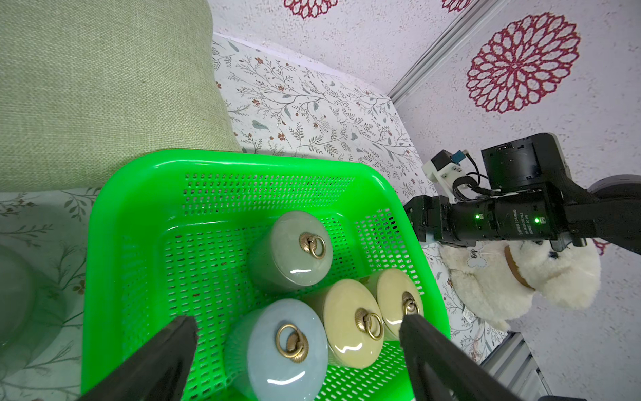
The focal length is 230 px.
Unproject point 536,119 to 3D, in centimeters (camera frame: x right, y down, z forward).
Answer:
(50.9, -18.0, 56.9)

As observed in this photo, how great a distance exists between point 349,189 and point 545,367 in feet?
2.015

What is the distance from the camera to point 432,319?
31.1cm

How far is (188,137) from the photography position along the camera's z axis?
217 mm

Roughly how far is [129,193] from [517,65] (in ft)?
2.716

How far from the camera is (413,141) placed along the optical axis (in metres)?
0.788

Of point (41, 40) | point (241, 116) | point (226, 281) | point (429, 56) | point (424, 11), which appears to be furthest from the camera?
point (429, 56)

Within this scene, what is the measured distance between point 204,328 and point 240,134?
0.267 meters

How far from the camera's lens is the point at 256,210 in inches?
12.15

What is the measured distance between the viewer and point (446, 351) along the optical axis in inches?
3.08

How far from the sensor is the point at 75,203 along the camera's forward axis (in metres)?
0.218

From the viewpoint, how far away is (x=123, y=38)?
7.20 inches

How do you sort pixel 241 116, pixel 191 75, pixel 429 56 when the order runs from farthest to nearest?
pixel 429 56 > pixel 241 116 > pixel 191 75

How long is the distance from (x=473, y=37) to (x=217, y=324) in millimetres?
891

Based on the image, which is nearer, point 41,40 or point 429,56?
point 41,40

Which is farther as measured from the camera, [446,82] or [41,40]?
[446,82]

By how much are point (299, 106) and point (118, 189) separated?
0.387 m

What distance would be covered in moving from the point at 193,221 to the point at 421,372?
26.5cm

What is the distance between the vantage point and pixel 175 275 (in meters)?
0.240

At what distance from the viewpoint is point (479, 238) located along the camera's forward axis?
0.334 meters

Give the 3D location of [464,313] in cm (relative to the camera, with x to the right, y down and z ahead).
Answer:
(29.6, 22.0, 49.3)

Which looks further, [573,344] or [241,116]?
[573,344]

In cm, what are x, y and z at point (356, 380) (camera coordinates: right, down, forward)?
(3.7, 17.5, 24.2)
